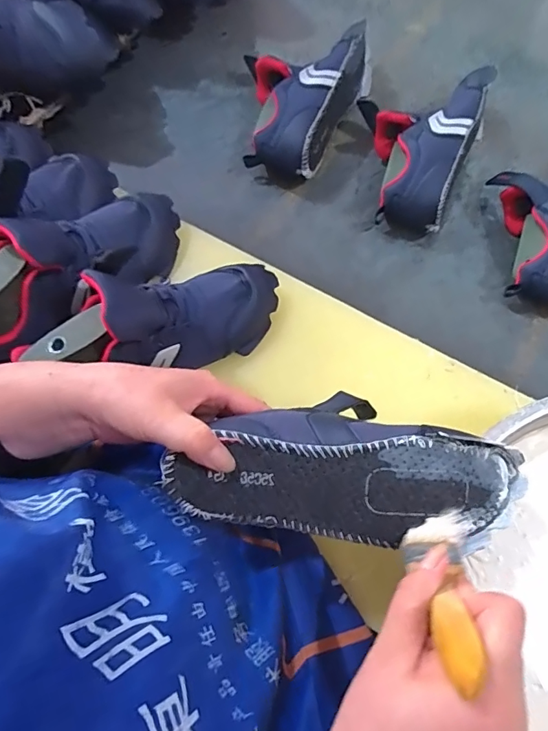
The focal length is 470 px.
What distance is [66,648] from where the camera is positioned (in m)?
0.22

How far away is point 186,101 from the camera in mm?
697

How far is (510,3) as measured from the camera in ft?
2.32

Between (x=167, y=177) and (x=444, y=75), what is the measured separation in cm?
42.3

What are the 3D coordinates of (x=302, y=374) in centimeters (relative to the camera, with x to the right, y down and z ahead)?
(3.3, 1.1, 49.1)

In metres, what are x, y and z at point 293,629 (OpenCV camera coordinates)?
(0.018, 0.219, 0.376)

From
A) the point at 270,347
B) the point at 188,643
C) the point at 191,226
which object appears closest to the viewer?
the point at 188,643

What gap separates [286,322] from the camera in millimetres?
500

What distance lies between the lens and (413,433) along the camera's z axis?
12.08 inches

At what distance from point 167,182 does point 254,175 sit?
116mm

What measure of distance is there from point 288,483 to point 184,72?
0.65 metres

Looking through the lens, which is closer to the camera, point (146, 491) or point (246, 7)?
point (146, 491)

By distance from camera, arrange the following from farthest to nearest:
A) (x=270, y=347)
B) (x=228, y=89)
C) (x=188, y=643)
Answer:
(x=228, y=89) → (x=270, y=347) → (x=188, y=643)

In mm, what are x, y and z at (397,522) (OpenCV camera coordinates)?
(85, 107, 302)

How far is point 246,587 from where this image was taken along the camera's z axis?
13.27 inches

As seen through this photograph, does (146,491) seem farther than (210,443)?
Yes

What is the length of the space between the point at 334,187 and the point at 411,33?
296mm

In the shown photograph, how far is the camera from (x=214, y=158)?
663 millimetres

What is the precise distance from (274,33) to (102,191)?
374 millimetres

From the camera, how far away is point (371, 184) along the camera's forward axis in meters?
0.62

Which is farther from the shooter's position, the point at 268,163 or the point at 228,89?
the point at 228,89

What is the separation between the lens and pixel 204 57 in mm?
730

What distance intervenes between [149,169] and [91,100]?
155mm
